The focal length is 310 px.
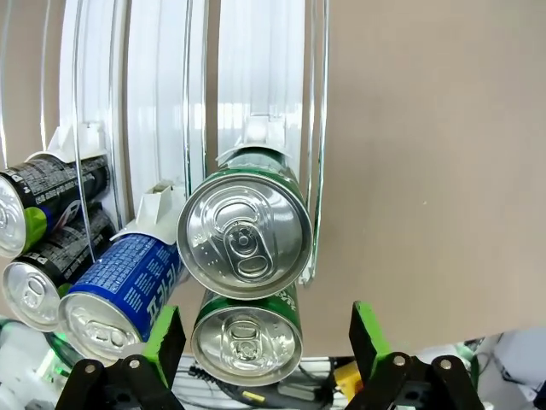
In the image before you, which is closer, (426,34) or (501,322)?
(426,34)

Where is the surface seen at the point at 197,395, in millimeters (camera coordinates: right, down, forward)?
(-152, 366, 537)

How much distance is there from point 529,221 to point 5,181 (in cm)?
46.1

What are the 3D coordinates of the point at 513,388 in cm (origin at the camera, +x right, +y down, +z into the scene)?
(169.4, 124.1, 145.4)

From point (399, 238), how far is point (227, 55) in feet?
0.707

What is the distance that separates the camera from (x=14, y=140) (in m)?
0.234

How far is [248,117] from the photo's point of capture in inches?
8.22

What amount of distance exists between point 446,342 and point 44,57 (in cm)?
53.5

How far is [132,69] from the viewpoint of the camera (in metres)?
0.213

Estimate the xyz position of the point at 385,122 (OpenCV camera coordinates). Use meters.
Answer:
(0.091, -0.073, 0.236)

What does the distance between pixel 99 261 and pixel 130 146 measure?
4.47 inches

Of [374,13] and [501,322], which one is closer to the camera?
[374,13]

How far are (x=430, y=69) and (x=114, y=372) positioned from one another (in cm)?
28.8

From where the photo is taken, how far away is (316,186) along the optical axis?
0.829ft

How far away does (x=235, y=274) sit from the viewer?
4.66 inches

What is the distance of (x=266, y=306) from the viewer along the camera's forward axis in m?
0.129

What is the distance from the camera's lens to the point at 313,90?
0.227 metres

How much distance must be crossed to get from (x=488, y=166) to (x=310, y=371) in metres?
0.447

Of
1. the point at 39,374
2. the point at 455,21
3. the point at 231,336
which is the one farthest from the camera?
the point at 39,374

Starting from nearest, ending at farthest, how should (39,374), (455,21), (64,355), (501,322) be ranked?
(455,21), (501,322), (39,374), (64,355)

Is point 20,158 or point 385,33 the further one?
point 20,158

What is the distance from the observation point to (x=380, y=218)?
0.862 feet

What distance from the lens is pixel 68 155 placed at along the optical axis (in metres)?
0.181
